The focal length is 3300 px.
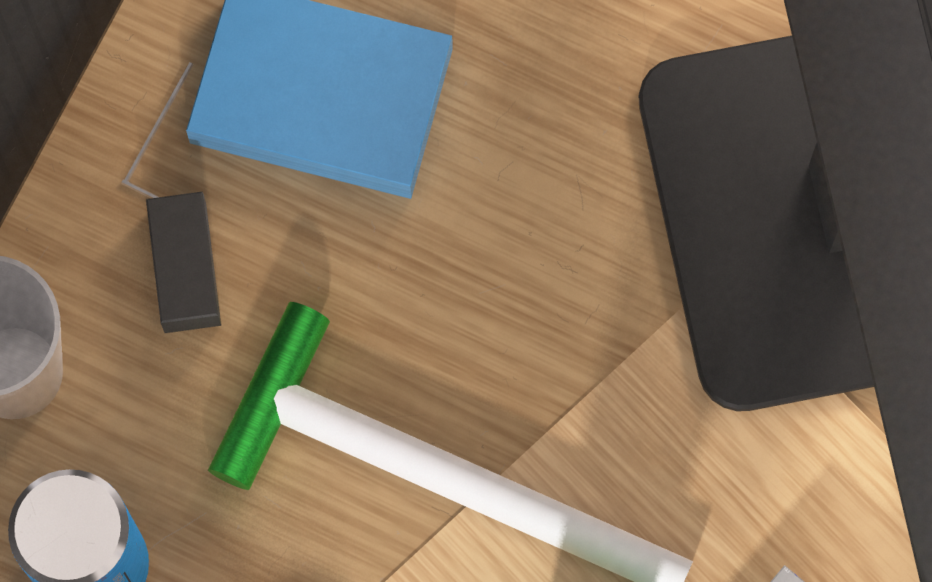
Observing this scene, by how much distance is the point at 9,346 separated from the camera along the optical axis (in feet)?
6.372

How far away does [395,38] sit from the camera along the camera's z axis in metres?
1.964

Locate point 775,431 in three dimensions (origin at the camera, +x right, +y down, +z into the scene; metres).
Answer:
(0.181, 0.083, 1.930)

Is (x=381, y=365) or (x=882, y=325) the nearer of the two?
(x=882, y=325)

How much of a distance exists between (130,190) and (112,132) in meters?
0.038

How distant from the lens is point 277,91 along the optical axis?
1.956 metres

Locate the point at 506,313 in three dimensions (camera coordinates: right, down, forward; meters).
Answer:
(0.024, 0.013, 1.951)

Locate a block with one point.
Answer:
[183,262]

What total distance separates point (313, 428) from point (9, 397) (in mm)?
182

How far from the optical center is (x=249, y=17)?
196.8cm

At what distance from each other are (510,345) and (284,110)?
0.194 metres

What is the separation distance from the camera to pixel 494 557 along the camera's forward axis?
1912 mm

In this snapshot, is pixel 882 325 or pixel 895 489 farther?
pixel 895 489

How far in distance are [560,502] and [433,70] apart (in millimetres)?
270

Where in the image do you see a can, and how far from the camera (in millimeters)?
[76,531], 1795 millimeters

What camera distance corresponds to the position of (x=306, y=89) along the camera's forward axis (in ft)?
6.419

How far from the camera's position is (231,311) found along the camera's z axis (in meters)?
1.951

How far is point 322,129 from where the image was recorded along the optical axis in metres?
1.950
